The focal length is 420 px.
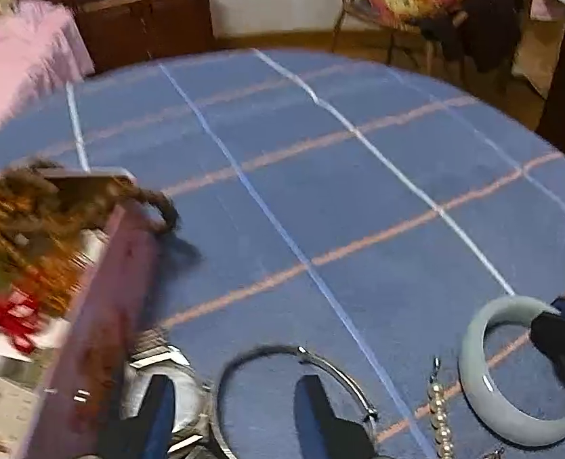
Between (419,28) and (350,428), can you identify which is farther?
(419,28)

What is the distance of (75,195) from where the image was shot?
193 mm

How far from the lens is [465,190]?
9.98 inches

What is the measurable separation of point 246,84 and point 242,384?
0.264 meters

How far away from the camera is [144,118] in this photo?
307 millimetres

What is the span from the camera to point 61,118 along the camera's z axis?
311 millimetres

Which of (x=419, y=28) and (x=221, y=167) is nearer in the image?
(x=221, y=167)

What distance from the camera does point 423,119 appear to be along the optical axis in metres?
0.310

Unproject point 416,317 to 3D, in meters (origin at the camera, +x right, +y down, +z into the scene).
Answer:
(0.064, 0.040, 0.187)

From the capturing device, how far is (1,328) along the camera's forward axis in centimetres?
16.8

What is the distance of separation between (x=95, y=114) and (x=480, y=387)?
32.9 cm

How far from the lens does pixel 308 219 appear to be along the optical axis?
0.233m

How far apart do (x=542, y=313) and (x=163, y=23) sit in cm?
168.8

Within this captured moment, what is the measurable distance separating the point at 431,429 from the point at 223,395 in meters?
0.087

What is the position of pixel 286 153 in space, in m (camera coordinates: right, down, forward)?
(0.003, -0.051, 0.276)

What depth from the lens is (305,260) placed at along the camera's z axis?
0.211 metres

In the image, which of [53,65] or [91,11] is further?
[91,11]

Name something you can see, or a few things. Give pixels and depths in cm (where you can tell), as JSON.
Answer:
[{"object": "silver bangle", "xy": [336, 375]}, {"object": "open pink tin", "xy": [99, 361], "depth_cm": 14.3}, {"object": "jade bangle", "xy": [519, 416]}]
